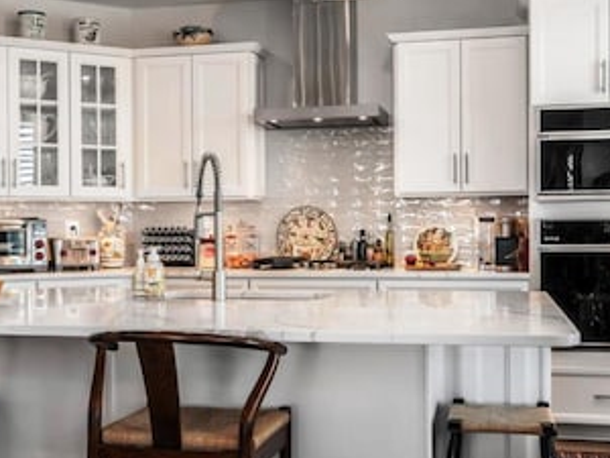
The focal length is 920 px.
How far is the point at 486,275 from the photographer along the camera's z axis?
5.03m

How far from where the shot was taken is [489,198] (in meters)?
5.67

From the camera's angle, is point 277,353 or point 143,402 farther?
point 143,402

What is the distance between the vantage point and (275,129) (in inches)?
235

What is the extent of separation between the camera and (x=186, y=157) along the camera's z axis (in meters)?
5.82

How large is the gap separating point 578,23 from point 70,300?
10.5ft

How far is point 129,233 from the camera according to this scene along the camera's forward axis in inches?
246

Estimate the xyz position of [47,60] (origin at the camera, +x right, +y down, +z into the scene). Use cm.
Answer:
(-160, -105, 565)

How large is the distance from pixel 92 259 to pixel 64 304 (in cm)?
273

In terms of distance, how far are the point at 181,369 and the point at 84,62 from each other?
3466mm

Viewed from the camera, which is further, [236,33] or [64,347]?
[236,33]

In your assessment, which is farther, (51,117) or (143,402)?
(51,117)

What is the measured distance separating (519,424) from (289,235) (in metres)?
3.45

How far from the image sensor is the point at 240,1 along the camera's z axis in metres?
6.06

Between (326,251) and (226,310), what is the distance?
10.0 ft

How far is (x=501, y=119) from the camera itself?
17.4 ft

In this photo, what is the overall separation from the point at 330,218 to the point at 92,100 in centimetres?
169

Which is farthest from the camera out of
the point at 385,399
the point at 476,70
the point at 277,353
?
the point at 476,70

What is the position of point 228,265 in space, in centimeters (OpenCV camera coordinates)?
(-49, 23, 589)

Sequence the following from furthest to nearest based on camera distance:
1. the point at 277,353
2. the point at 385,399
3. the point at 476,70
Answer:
the point at 476,70
the point at 385,399
the point at 277,353

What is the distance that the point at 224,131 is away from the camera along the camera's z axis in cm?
577

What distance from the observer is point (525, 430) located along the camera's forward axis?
2615 mm

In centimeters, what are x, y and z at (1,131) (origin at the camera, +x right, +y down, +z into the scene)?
(-184, -59, 551)
